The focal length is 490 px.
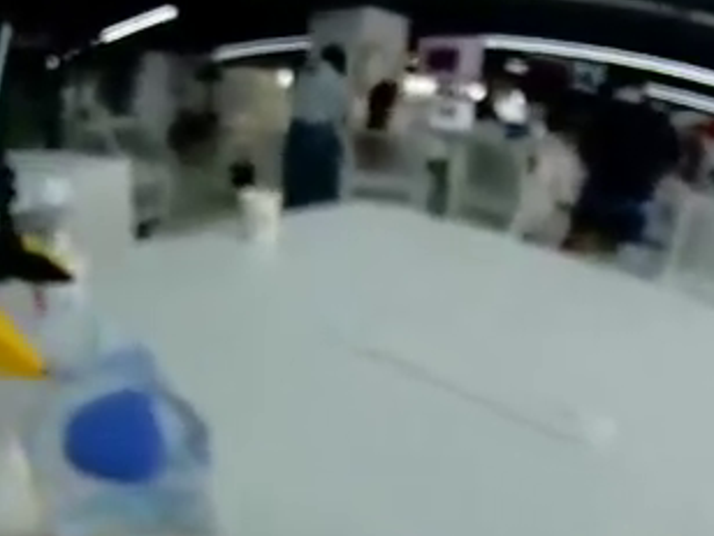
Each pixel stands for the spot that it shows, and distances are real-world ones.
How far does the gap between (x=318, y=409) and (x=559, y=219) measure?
8.163ft

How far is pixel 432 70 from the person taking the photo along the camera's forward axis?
3.539 metres

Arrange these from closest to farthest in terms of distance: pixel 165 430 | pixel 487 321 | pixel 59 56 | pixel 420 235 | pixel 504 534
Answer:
pixel 504 534 < pixel 165 430 < pixel 487 321 < pixel 420 235 < pixel 59 56

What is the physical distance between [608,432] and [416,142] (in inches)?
104.58

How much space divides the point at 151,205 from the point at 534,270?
240.4 centimetres

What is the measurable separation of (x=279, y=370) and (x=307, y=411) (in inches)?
2.76

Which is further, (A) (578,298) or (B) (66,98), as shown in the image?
(B) (66,98)

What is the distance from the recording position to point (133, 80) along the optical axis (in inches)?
176.52

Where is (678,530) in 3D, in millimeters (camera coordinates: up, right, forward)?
(-176, 230, 257)

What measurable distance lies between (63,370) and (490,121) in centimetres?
366.5

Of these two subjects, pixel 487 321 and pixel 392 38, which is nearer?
pixel 487 321

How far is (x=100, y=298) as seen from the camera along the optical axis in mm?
575

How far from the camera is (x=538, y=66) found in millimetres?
3031

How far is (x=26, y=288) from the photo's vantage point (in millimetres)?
595

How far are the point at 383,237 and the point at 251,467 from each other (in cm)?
64.1

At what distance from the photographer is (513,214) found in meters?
2.448

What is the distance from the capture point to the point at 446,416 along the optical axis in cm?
38.9

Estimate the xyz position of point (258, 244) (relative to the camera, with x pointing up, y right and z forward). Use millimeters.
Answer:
(42, -166, 824)

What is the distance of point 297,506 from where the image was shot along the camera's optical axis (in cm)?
28.1

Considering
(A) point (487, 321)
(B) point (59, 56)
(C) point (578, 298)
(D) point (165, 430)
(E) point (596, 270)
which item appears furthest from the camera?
(B) point (59, 56)

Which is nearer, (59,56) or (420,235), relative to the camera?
(420,235)

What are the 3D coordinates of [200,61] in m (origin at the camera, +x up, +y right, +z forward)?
(2.205, -1.615, 4.662)

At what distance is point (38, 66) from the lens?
151.08 inches
